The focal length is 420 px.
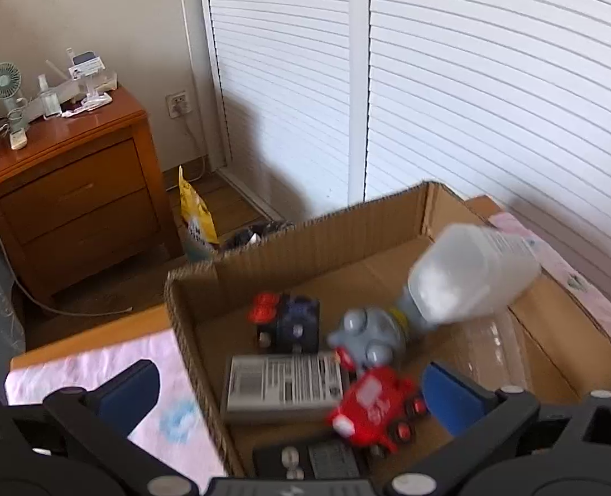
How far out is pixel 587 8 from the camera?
1.041ft

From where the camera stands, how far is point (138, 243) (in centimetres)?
109.4

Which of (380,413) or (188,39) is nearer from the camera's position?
(380,413)

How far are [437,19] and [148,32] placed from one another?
3.260ft

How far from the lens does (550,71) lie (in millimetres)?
400

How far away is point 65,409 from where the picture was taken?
7.7cm

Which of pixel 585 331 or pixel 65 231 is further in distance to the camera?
pixel 65 231

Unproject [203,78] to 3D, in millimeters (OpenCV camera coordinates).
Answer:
(-343, -586, 1313)

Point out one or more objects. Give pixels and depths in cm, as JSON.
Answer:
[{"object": "dark blue toy", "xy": [291, 319], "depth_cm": 28.0}, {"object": "wooden nightstand", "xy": [73, 193], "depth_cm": 89.2}]

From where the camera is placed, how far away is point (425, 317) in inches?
10.38

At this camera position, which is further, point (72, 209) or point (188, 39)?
point (188, 39)

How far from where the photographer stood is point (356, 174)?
0.827 m

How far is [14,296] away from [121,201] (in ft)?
1.245

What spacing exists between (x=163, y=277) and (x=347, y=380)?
3.178 feet

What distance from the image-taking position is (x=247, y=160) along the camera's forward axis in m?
1.379

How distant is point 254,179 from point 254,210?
109mm

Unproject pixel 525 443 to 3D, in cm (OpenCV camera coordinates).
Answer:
(5.3, 4.6, 8.0)

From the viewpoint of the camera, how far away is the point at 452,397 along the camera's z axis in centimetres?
11.3
